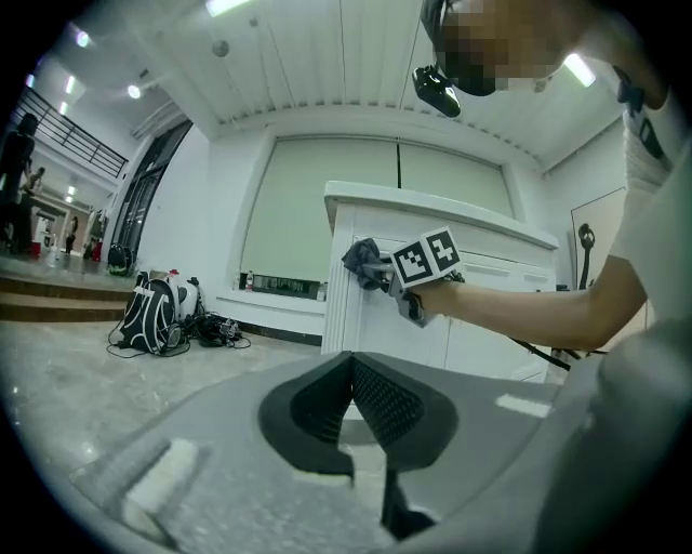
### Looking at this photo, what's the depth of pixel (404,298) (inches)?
Depth: 10.5 in.

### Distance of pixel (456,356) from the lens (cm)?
Close to 38.0 cm.

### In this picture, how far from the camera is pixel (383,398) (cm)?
About 7.2 cm from the camera.

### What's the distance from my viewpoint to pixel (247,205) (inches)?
Depth: 64.6 in.

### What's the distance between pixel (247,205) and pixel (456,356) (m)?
About 2.192 m apart.

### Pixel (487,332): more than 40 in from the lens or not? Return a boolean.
False

